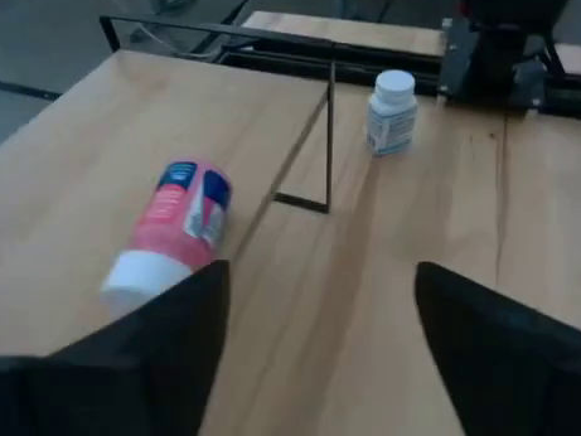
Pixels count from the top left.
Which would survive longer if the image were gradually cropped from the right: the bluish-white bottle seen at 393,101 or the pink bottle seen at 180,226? The pink bottle.
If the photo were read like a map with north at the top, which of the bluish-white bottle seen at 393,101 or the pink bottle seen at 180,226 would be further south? The pink bottle.
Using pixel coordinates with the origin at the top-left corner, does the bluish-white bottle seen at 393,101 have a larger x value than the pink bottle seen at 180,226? Yes.
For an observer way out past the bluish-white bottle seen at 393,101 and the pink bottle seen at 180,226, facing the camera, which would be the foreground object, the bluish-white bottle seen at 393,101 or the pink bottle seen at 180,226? The bluish-white bottle.
